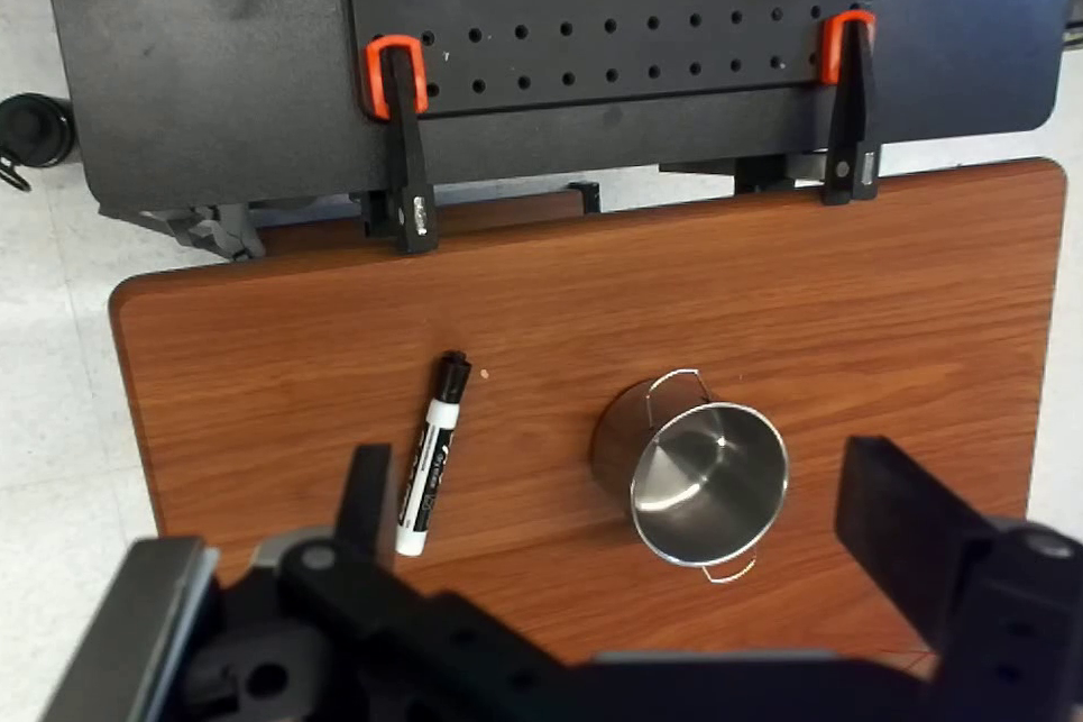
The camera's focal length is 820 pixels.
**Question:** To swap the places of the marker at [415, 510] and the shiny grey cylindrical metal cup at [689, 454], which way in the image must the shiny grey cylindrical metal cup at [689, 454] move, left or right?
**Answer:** left

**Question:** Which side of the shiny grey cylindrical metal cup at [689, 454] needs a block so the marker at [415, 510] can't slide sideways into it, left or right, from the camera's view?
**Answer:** left

